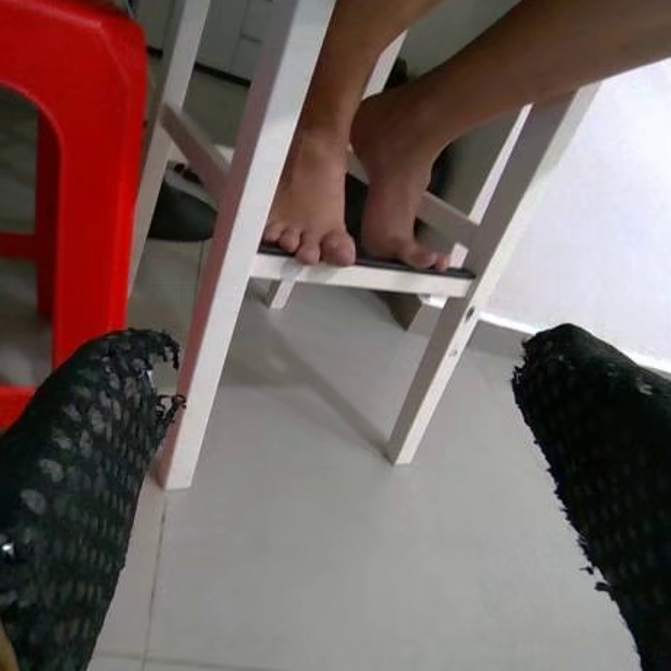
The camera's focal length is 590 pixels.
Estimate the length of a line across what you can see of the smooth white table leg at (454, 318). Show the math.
True size: about 49.2 cm
Edges: (387, 453), (565, 97)
Size in the image = sqrt((565 - 387)^2 + (453 - 97)^2) = 398 px
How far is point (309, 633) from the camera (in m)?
0.561
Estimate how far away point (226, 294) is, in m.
0.564
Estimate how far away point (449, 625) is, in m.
0.615
